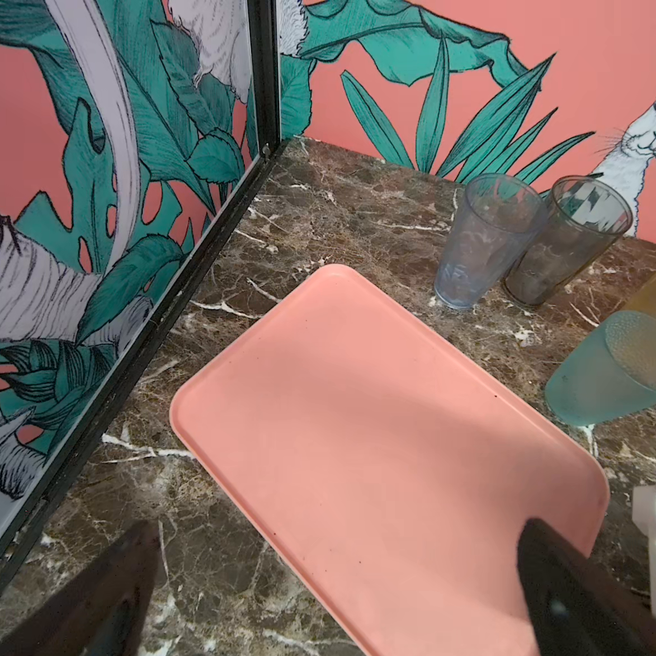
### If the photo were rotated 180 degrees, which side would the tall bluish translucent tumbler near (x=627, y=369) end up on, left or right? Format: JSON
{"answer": "left"}

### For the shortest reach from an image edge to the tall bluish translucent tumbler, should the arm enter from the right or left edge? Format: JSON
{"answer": "right"}

